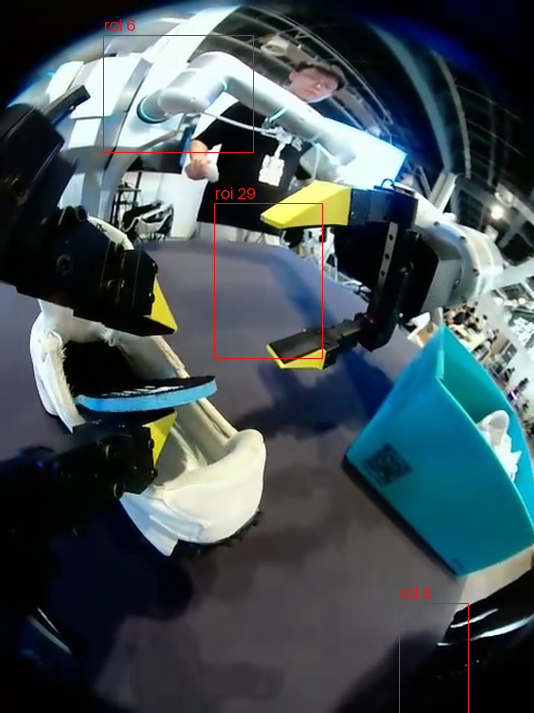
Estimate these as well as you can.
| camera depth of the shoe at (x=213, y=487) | 0.080m |
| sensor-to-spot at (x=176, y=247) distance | 0.516m |
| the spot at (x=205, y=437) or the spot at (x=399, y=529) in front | The spot at (x=205, y=437) |
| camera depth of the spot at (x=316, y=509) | 0.194m |
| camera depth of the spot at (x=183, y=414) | 0.146m |
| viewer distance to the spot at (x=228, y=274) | 0.485m |
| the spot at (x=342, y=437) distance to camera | 0.270m |
